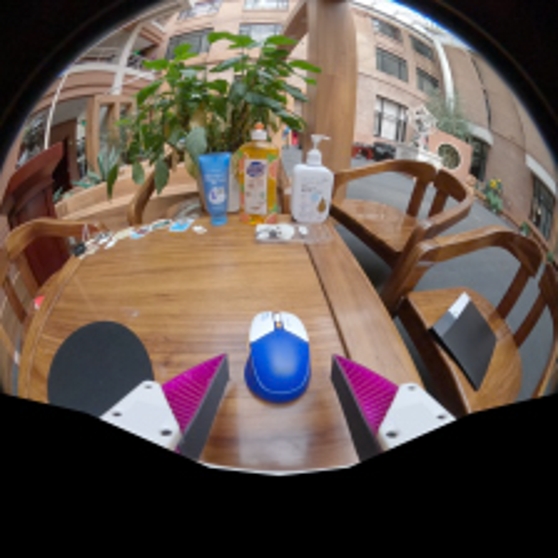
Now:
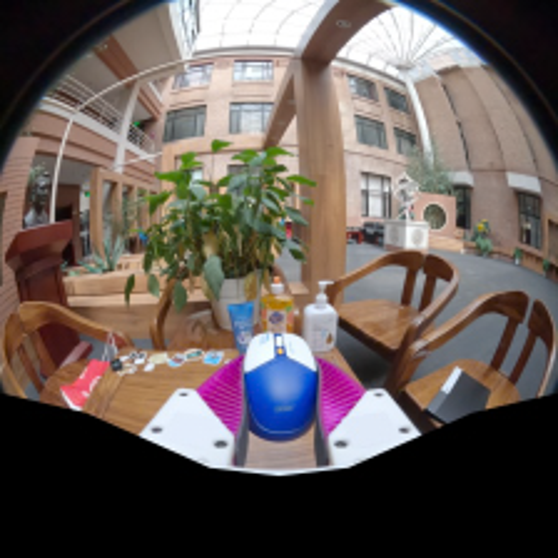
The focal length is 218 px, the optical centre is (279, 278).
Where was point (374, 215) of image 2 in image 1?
[387, 137]
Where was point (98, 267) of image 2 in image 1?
[92, 182]
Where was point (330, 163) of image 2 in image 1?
[341, 66]
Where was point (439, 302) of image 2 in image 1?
[451, 215]
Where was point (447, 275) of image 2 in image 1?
[459, 195]
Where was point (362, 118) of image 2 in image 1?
[383, 51]
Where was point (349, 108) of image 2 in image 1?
[370, 40]
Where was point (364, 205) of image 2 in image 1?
[377, 126]
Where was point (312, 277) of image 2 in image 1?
hidden
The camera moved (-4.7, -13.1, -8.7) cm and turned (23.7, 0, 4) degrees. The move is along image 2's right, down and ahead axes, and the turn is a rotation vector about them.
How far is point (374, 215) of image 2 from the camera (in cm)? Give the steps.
Match in image 1: (387, 137)
Lens distortion: too large to triangulate
Estimated depth ≈ 716.5 cm
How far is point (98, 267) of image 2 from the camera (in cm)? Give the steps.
Match in image 1: (92, 182)
Lens distortion: too large to triangulate
Estimated depth ≈ 211.4 cm
